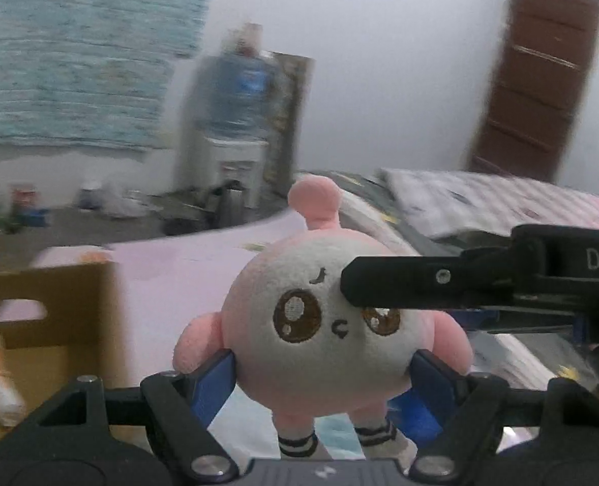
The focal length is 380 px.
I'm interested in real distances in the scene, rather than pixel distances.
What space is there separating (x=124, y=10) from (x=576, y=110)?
2725 millimetres

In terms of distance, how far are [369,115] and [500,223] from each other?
1574 millimetres

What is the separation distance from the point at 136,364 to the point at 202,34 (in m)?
1.60

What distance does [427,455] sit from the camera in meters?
0.06

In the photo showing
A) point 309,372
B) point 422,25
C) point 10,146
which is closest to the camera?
point 309,372

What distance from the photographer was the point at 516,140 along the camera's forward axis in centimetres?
238.1

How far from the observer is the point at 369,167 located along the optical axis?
2.32 m

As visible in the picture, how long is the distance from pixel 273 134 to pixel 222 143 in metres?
0.30

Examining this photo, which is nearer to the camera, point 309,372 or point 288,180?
point 309,372

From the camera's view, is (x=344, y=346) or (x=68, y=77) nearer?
(x=344, y=346)

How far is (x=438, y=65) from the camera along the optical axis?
7.133ft

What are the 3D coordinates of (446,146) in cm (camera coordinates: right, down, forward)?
(106.1, -72.0, 256.4)

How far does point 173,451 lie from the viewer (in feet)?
0.20

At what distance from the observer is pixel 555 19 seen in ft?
6.19

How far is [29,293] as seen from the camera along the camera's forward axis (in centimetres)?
34.0

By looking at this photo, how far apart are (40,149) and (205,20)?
95.6 cm

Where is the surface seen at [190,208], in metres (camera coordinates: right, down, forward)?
(-0.518, -0.164, 1.743)

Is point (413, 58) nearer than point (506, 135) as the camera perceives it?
Yes

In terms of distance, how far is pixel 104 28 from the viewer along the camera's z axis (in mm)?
1302

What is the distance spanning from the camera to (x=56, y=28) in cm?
119.2

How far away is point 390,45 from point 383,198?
5.246 ft

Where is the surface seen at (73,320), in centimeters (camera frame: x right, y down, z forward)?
(-26.2, 8.5, 37.5)

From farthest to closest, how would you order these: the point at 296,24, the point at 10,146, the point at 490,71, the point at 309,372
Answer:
the point at 490,71, the point at 296,24, the point at 10,146, the point at 309,372
